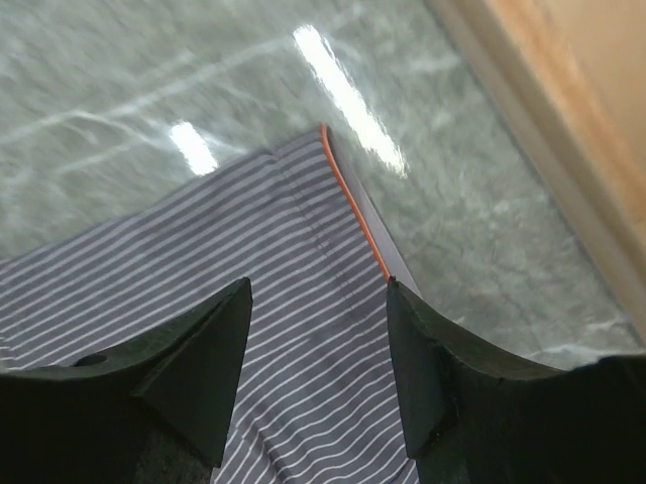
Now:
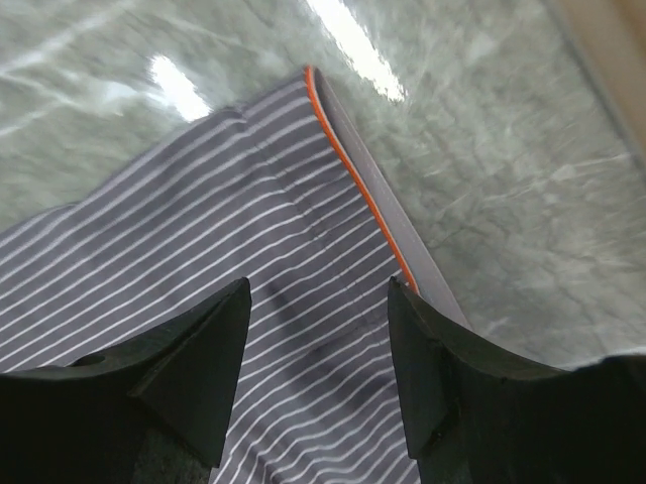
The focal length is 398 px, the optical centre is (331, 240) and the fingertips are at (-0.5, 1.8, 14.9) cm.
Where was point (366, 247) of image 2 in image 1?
[357, 255]
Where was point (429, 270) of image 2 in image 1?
[404, 276]
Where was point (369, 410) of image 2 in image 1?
[354, 391]
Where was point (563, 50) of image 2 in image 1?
[497, 123]
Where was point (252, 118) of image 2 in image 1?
[281, 156]
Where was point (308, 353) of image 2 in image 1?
[308, 339]
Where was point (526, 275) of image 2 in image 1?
[477, 283]
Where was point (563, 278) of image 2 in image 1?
[505, 287]
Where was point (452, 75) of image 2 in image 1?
[422, 136]
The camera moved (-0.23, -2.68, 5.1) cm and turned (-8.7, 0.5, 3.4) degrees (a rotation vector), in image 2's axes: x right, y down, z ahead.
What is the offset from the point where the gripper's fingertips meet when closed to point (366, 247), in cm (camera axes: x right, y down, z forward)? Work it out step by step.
Same point in image 1: (357, 255)
Lens distortion: small
Corrected for the turn = (357, 255) rotated by (8.7, -0.5, -3.4) degrees = (353, 193)
Parallax in y = 193 - 247 = -54 px
Pixels from centre = 193 - 240 = -47 px
Depth = (focal length * move down - pixels from centre * move ahead) / parallax = (398 * (-2.68) - (-47) * 5.1) / (-54) = (-1066.64 - (-239.7)) / (-54) = -826.94 / (-54) = 15.3 cm
Right of the camera = (x - centre x) * depth / focal length = (366 - 331) * 15.3 / 398 = 1.3 cm
Down from the camera = (y - centre y) * depth / focal length = (247 - 240) * 15.3 / 398 = 0.3 cm
From the fingertips = (right, down, depth) - fingertips = (1.3, 0.3, 15.3) - (-0.5, 1.8, 14.9) = (1.8, -1.5, 0.4) cm
Between the fingers? no
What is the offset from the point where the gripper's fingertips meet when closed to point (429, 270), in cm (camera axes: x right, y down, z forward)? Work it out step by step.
Same point in image 1: (404, 276)
Lens distortion: small
Corrected for the turn = (404, 276) rotated by (8.7, -0.5, -3.4) degrees = (401, 211)
Parallax in y = 211 - 270 = -59 px
Pixels from centre = 211 - 240 = -29 px
Depth = (focal length * move down - pixels from centre * move ahead) / parallax = (398 * (-2.68) - (-29) * 5.1) / (-59) = (-1066.64 - (-147.9)) / (-59) = -918.74 / (-59) = 15.6 cm
Right of the camera = (x - centre x) * depth / focal length = (429 - 331) * 15.6 / 398 = 3.8 cm
Down from the camera = (y - centre y) * depth / focal length = (270 - 240) * 15.6 / 398 = 1.2 cm
From the fingertips = (right, down, depth) - fingertips = (3.8, 1.2, 15.6) - (-0.5, 1.8, 14.9) = (4.3, -0.6, 0.7) cm
Between the fingers? maybe
